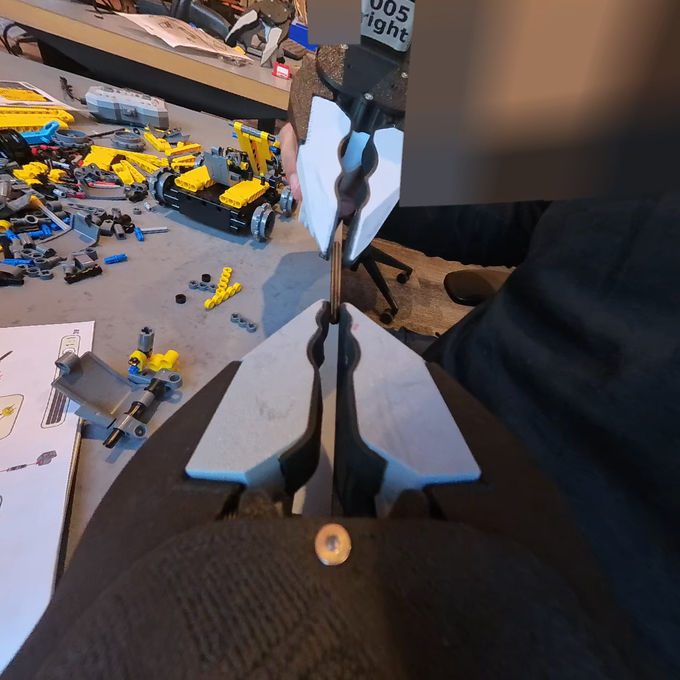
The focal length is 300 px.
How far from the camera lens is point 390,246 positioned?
1.92 m

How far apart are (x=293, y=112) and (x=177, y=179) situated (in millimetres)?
191

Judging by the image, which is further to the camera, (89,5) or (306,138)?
(89,5)

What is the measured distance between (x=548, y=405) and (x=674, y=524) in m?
0.06

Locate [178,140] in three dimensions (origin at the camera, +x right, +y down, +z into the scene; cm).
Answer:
(-24.9, -30.8, 45.5)

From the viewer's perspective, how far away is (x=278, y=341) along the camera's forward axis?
0.10 metres

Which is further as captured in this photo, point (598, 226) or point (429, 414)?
point (598, 226)

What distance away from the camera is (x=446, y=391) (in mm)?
85

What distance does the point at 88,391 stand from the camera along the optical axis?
0.527 feet

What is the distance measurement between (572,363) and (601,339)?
0.02 meters

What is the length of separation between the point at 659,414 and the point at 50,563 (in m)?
0.25

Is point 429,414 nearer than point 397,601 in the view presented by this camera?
No

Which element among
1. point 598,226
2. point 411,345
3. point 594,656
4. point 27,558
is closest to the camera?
point 594,656

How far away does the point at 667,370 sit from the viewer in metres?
0.14

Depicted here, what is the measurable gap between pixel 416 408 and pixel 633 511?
0.428ft

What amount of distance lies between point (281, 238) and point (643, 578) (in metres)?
0.36

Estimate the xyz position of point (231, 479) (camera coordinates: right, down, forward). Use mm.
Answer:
(-23, 29, 64)

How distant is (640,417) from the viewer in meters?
0.14

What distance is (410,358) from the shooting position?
0.319 ft

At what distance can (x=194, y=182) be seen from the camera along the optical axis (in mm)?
301

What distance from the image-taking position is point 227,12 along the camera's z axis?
3.40 metres

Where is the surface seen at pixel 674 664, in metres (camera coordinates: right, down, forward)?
(0.124, 0.120, 0.117)

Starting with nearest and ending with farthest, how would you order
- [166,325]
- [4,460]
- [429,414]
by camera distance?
[429,414], [4,460], [166,325]
